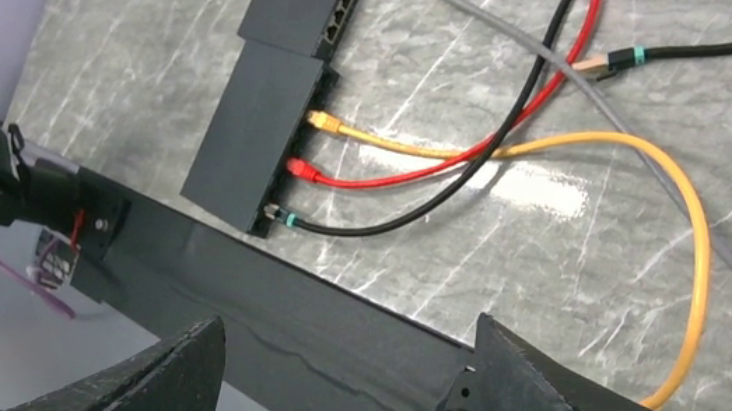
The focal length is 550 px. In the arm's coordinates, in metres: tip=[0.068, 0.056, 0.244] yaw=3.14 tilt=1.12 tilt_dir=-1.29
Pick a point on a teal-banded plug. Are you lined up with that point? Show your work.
Teal-banded plug: pixel (602, 60)
Spot straight below the gripper: (552, 346)
Gap right in the image ≈ 0.045 m
Gap up in the image ≈ 0.180 m
Image right, in the arm's axes = (cos(yaw), sin(yaw)) = (cos(3.14), sin(3.14)) = (-1.000, 0.002)
Image up, in the arm's axes = (-sin(yaw), cos(yaw)) = (-0.002, -1.000)
Move = gap right × image right + gap up × image up = 0.045 × (-1.000, 0.002) + 0.180 × (-0.002, -1.000) = (-0.045, -0.180) m
Goal = tip + move = (0.068, 0.056) + (-0.045, -0.180) = (0.023, -0.124) m
Distance to move = √((-0.045)² + (-0.180)²) = 0.186 m
Lined up (within 0.02 m)? 0.186 ≥ 0.02, so no
